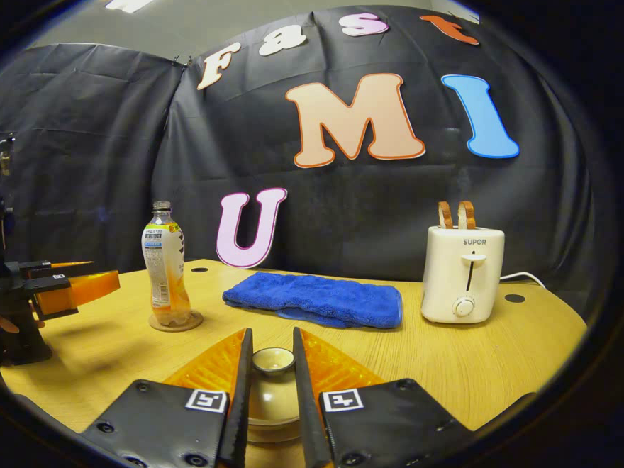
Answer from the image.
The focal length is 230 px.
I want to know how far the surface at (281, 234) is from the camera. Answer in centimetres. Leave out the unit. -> 77.1
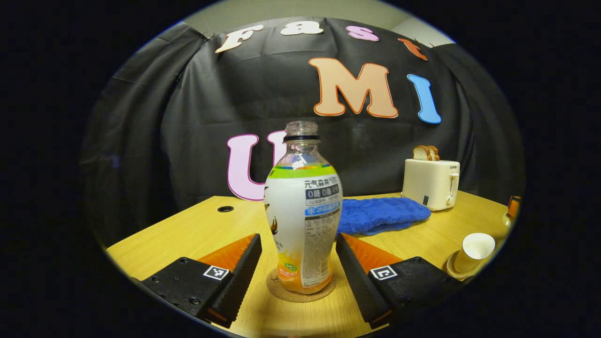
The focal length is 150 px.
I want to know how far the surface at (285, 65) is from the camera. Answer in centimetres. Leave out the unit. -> 45.0
